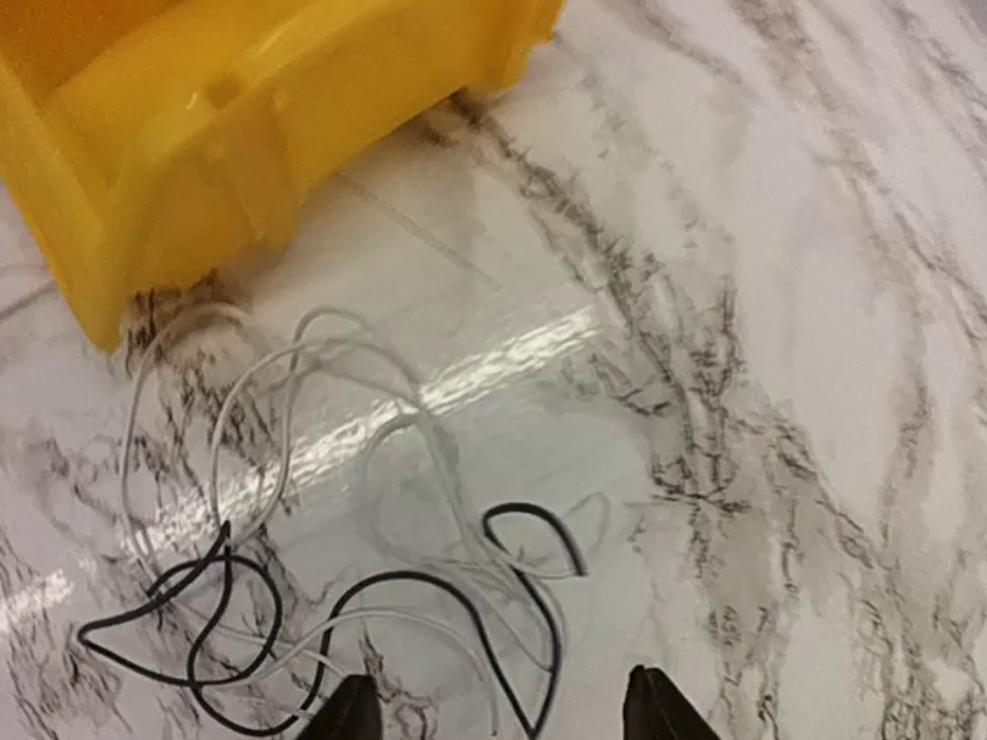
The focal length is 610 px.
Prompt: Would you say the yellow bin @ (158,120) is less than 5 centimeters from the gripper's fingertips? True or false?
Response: false

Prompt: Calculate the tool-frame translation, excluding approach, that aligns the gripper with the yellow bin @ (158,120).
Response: left by 6.1 centimeters, then up by 9.3 centimeters

